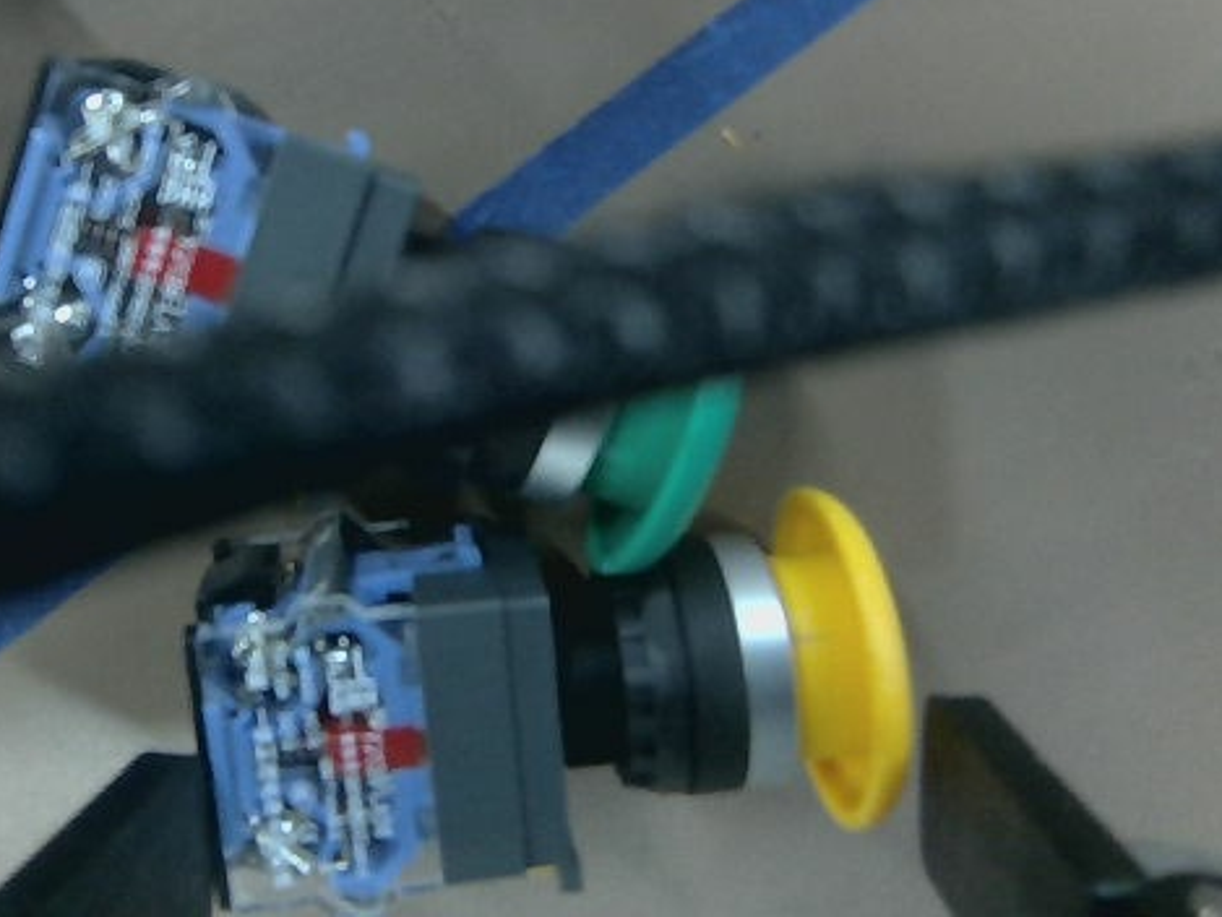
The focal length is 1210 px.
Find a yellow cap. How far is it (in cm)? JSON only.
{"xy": [835, 584], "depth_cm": 13.4}
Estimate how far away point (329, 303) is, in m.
0.131
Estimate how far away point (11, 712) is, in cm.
15.6
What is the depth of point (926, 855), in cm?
14.5
